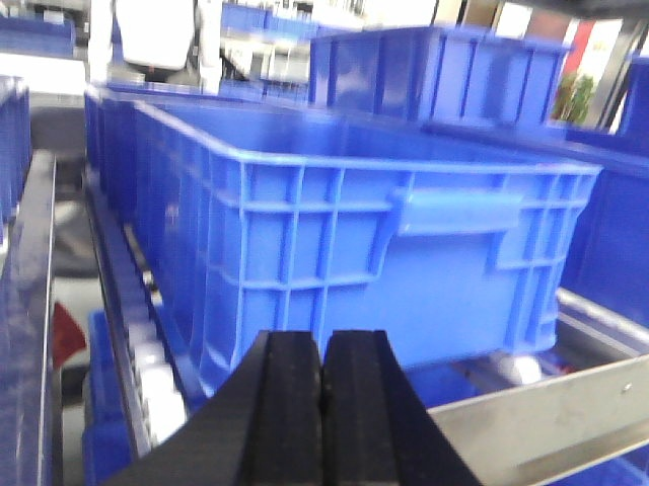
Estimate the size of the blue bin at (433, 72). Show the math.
True size ~ 47.5 cm
Endpoints: (311, 65), (557, 81)
Size in the image = sqrt((557 - 311)**2 + (81 - 65)**2) = 247 px
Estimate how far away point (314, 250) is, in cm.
32.0
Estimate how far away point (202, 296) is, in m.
0.356
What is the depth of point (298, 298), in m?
0.326
